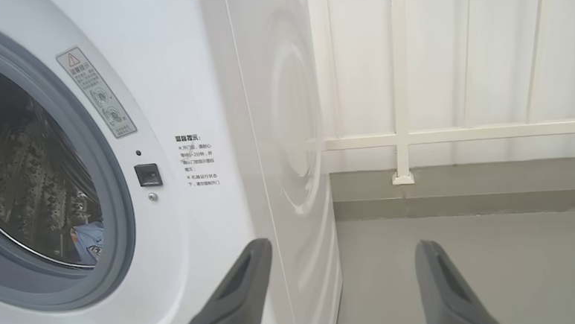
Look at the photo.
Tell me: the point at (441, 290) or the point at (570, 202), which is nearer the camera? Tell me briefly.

The point at (441, 290).

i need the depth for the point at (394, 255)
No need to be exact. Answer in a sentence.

It's roughly 0.95 meters from the lens.

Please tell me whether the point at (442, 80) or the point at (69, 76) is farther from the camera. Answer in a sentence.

The point at (442, 80) is further.

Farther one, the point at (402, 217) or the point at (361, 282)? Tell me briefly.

the point at (402, 217)

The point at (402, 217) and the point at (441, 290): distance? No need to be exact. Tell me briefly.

Straight line: 1.12 meters.

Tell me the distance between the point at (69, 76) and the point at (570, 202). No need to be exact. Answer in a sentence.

It comes to 1.22 meters.

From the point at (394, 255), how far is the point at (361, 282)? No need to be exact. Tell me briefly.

Roughly 0.15 meters.

